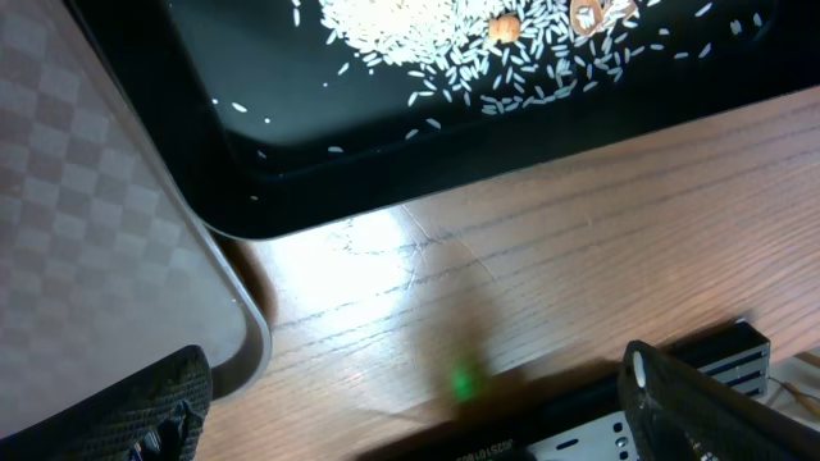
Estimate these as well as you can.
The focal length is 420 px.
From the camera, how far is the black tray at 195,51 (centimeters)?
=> 16.2
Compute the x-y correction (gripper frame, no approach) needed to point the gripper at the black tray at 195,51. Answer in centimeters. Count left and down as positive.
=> (+8.3, -6.7)
